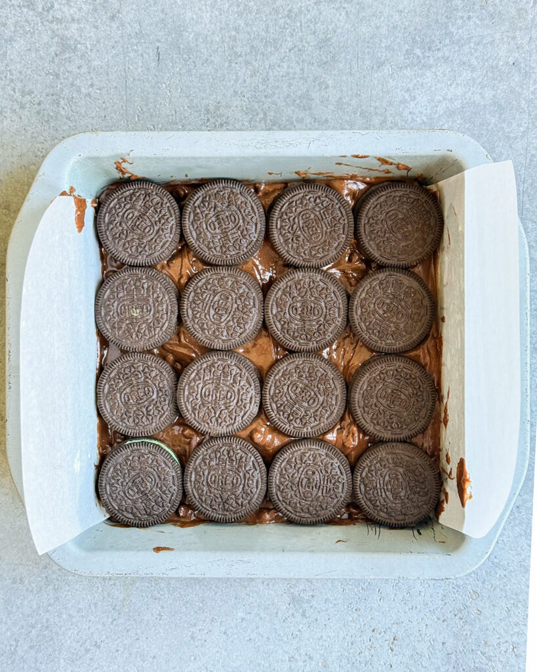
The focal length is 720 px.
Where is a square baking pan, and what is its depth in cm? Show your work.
Pixel: (79, 369)
Edge pixels: (10, 292), (526, 425)
Apparent span = sqrt((526 - 10)**2 + (425 - 292)**2) = 533 px
Actual span ~ 25.2 cm
Distance from the camera = focal length * actual span / apparent span = 720 * 25.2 / 533 = 34.0 cm
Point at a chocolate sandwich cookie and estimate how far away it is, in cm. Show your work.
Pixel: (396, 483)
Edge pixels: (358, 460), (433, 507)
Apparent span = sqrt((433 - 358)**2 + (507 - 460)**2) = 89 px
Actual span ~ 4.6 cm
Distance from the camera = focal length * actual span / apparent span = 720 * 4.6 / 89 = 37.2 cm
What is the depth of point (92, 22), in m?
0.397
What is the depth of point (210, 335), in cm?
37.0
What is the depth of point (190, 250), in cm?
37.7
